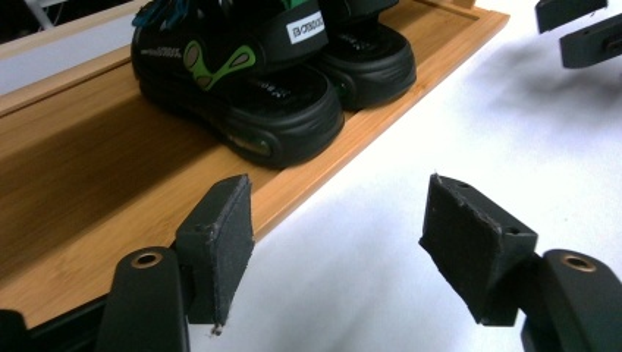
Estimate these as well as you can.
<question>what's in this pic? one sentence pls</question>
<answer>A pair of dark sandals sits on a wood-look board or shelf next to a white surface, with black gripper fingers in the foreground.</answer>
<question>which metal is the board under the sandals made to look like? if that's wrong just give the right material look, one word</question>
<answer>Wood</answer>
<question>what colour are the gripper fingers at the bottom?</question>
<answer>The gripper fingers are black.</answer>
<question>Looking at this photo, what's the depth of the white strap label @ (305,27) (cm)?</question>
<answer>About 15.3 centimeters from the camera.</answer>
